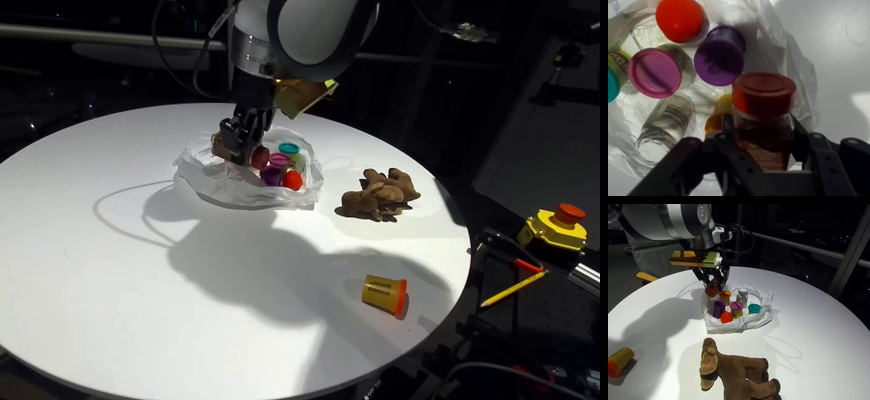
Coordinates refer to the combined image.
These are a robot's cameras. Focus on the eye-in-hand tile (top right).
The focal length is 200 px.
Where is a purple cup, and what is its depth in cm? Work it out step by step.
Pixel: (719, 60)
Opposite edges: (702, 42), (742, 71)
Apparent size = sqrt((742 - 702)^2 + (71 - 42)^2) = 49 px
Actual size: about 4.3 cm
Depth = focal length * actual size / apparent size = 200 * 4.3 / 49 = 17.6 cm
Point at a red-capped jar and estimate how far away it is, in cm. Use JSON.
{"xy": [763, 100], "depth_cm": 12.4}
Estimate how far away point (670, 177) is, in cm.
9.0
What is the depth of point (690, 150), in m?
0.11
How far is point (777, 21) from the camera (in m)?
0.21
